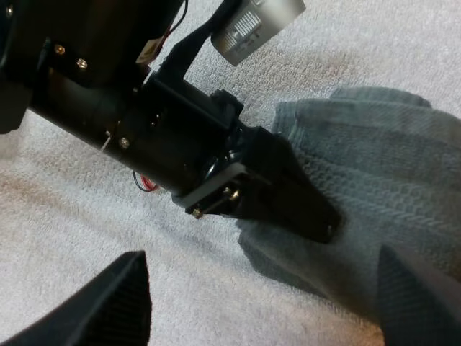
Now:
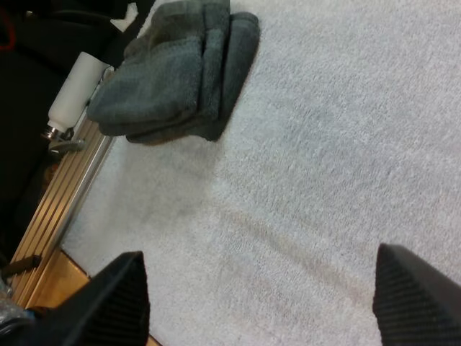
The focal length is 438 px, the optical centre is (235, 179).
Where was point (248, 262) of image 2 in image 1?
[60, 244]
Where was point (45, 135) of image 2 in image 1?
out of view
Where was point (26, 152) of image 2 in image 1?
out of view
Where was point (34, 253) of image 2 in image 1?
out of view
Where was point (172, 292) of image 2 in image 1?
out of view
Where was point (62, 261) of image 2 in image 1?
out of view
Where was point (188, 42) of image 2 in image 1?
out of view
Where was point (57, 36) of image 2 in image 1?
out of view
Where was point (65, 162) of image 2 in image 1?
out of view
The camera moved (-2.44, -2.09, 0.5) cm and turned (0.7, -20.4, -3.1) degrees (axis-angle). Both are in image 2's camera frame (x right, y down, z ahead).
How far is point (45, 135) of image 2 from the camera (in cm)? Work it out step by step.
In image 1: out of view, so can't triangulate
Estimated depth ≈ 109.7 cm
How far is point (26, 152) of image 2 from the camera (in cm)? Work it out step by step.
In image 1: out of view, so can't triangulate
Estimated depth ≈ 111.9 cm
